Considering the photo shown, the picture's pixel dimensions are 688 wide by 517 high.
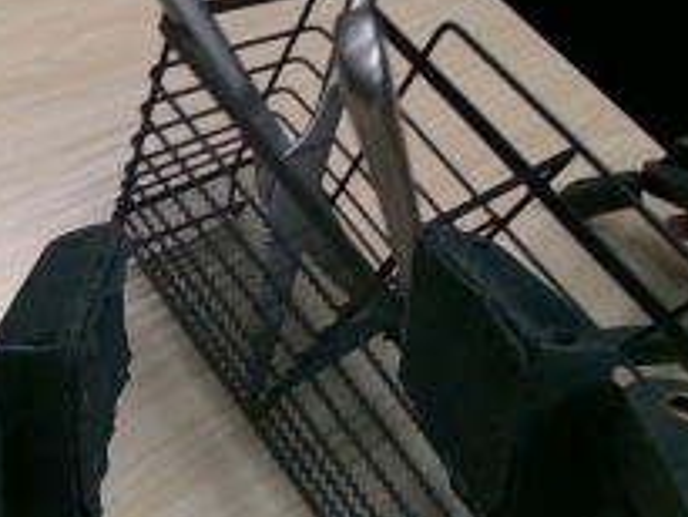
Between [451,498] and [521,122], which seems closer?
[451,498]

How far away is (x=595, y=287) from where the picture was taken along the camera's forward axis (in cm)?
42.4

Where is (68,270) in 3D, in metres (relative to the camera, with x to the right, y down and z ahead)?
(-0.034, 0.001, 0.086)

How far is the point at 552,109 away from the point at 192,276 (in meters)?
0.29

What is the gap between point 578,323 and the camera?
0.08 m

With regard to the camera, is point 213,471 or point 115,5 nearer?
point 213,471

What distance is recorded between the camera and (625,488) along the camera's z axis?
0.08 metres

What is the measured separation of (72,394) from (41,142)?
288mm

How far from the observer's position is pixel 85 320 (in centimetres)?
7.9

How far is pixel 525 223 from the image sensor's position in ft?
1.41

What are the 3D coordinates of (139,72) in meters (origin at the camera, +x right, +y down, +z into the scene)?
(-0.110, -0.100, 0.378)

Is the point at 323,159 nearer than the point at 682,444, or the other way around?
the point at 682,444

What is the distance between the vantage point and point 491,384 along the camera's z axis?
3.37 inches

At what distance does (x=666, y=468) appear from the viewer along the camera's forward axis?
68 mm

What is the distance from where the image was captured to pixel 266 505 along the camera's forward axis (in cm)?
28.2

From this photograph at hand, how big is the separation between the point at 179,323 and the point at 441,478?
12.8cm

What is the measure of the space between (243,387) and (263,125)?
0.11 metres

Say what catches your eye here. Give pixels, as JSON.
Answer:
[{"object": "utensil handles", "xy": [370, 99]}, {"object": "caddy", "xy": [337, 334]}]
